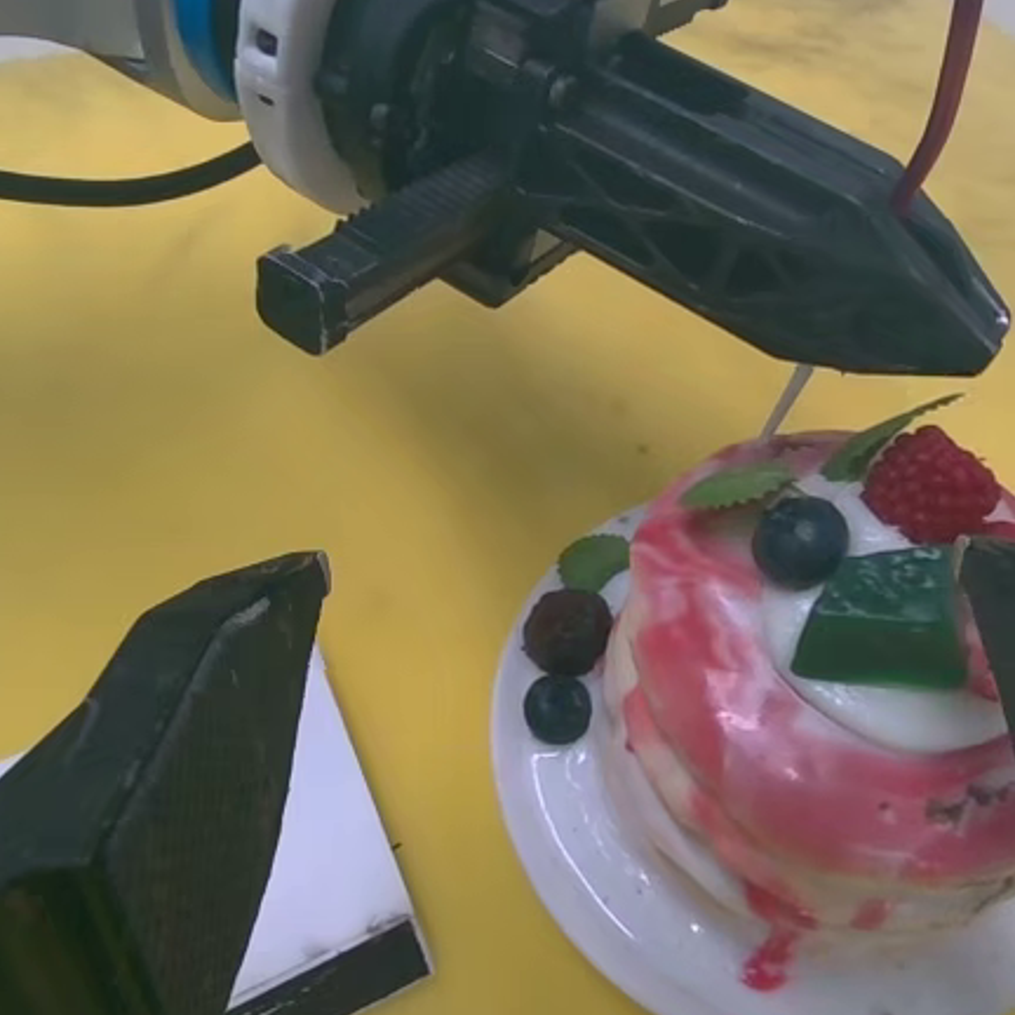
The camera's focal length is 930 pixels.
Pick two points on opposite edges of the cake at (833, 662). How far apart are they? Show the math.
True span: about 8.9 cm
Edges: (807, 952), (854, 435)
Apparent span = sqrt((854 - 807)^2 + (952 - 435)^2) = 519 px
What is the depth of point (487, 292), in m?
0.165
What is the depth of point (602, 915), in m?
0.173
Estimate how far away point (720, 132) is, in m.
0.137
